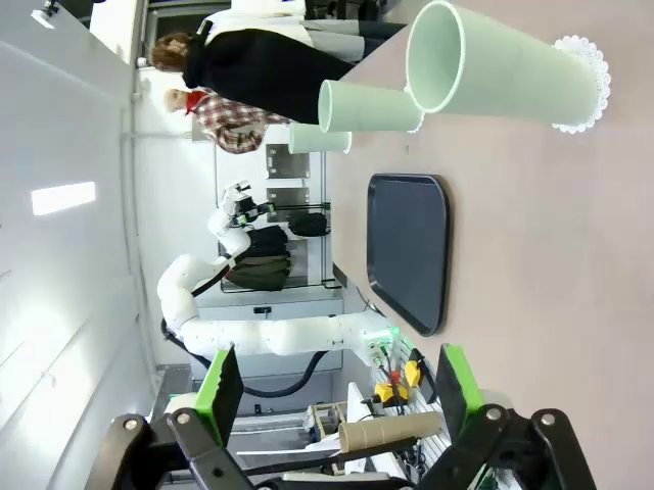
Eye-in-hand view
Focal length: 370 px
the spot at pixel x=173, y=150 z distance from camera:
158 in
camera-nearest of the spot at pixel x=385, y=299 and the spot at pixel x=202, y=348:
the spot at pixel x=385, y=299
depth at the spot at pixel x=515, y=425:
4 in
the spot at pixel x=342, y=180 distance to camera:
43 in
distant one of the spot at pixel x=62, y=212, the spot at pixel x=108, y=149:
the spot at pixel x=108, y=149
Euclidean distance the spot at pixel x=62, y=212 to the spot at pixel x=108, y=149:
46 in
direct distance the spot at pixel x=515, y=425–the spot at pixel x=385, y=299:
27 in
